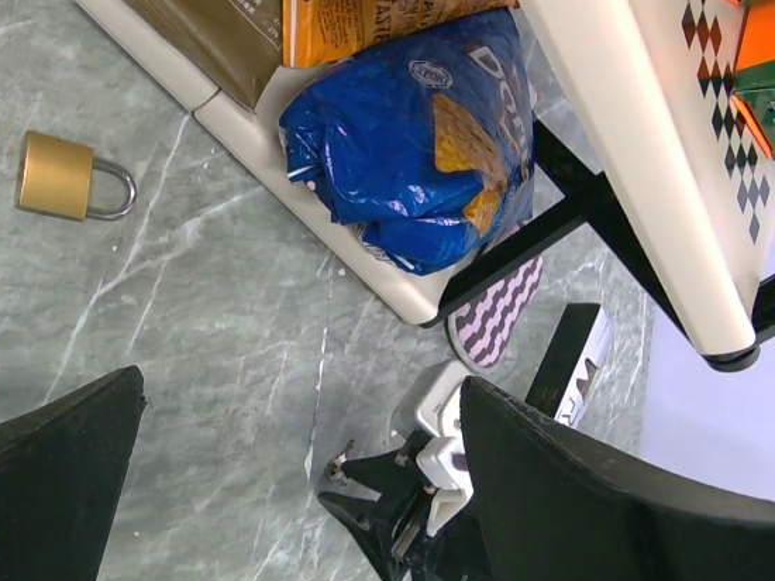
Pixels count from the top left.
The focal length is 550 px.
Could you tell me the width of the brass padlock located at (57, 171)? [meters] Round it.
0.04 meters

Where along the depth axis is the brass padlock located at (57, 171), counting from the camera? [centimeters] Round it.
27 centimeters

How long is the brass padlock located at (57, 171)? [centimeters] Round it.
6 centimeters

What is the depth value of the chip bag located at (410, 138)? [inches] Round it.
12 inches

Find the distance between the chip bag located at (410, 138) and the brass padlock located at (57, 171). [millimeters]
181 millimeters

